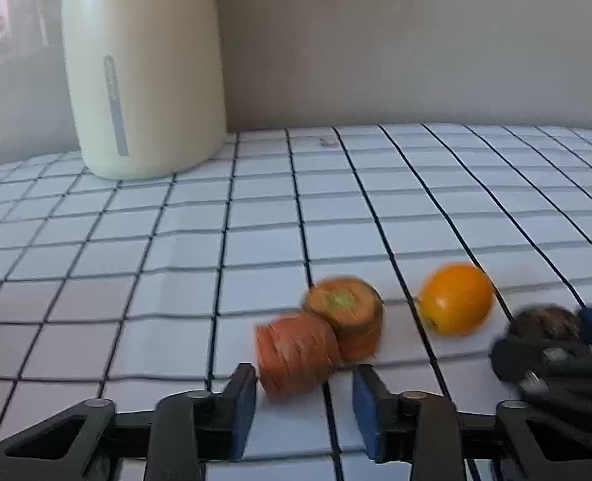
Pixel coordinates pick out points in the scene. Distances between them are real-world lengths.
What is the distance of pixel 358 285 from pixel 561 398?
4.28 inches

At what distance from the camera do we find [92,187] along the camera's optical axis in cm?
35.7

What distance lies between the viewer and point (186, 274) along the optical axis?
0.818 feet

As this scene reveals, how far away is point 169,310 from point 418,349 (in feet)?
0.401

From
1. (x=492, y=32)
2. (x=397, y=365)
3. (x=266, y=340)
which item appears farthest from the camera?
(x=492, y=32)

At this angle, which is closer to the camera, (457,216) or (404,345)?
(404,345)

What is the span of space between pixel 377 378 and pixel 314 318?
4.6 centimetres

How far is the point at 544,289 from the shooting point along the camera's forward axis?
224 millimetres

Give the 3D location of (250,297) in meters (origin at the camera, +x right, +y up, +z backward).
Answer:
(-0.023, -0.029, -0.230)

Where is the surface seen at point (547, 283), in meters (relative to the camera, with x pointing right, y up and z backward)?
(0.141, -0.023, -0.228)

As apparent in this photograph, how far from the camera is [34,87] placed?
42.1cm

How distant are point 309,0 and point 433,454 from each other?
1.417ft

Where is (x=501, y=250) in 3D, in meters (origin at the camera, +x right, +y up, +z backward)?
(0.124, -0.005, -0.257)

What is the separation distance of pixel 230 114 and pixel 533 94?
346 mm

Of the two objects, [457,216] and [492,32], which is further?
[492,32]

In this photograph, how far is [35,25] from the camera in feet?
1.271

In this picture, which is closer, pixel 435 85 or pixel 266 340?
pixel 266 340

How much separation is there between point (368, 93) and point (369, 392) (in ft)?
1.312

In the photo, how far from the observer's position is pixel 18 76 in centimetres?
41.2

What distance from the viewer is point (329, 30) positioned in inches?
16.64

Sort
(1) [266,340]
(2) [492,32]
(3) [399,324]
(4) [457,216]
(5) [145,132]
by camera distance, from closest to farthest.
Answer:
1. (1) [266,340]
2. (3) [399,324]
3. (4) [457,216]
4. (5) [145,132]
5. (2) [492,32]

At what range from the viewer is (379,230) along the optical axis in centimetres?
28.4

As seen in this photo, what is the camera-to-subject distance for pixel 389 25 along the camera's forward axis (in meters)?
0.423
